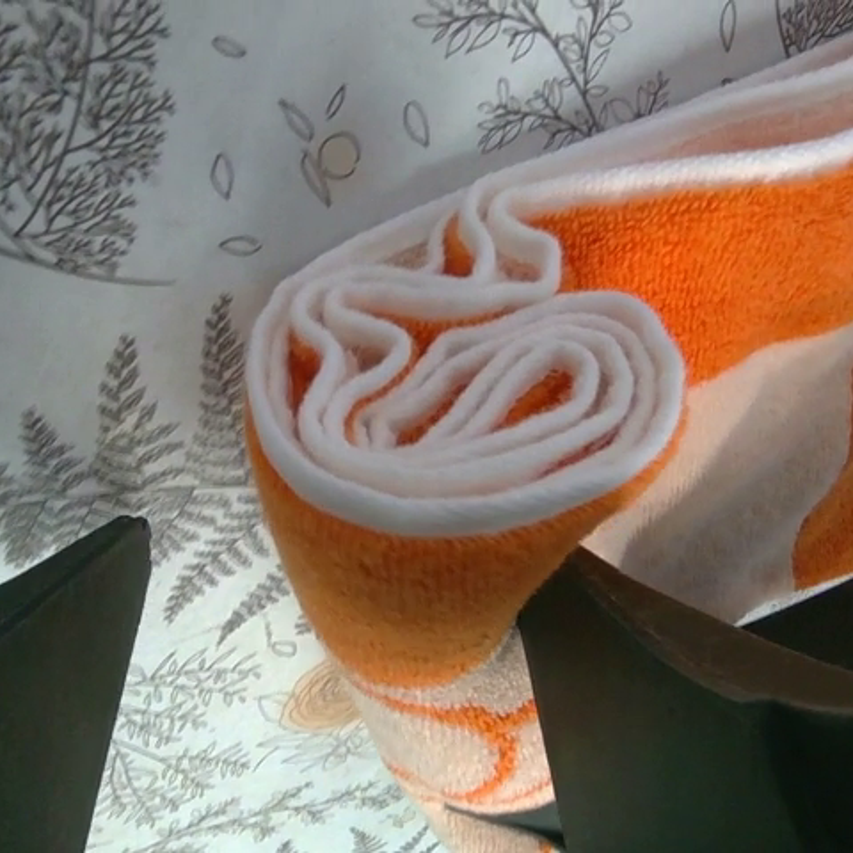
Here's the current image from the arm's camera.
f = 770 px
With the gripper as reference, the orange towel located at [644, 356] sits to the right.
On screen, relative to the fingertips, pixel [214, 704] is lower.
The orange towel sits 11.1 centimeters from the camera.
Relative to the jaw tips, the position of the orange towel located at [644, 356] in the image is higher.
